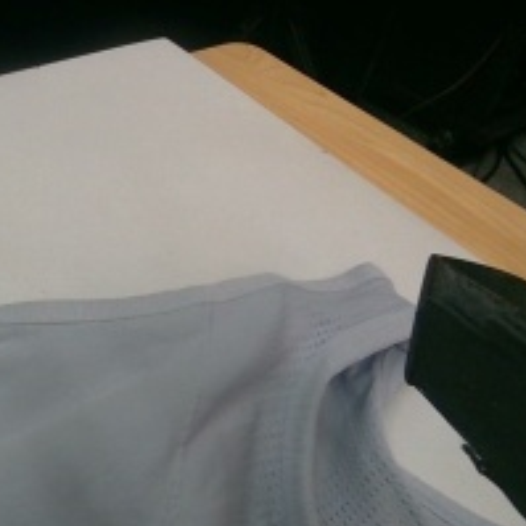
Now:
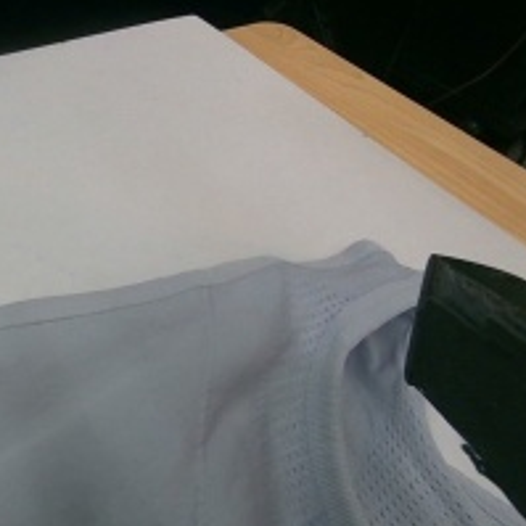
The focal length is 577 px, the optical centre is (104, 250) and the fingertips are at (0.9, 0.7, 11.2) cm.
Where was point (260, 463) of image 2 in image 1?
[237, 466]
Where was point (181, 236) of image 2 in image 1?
[152, 254]
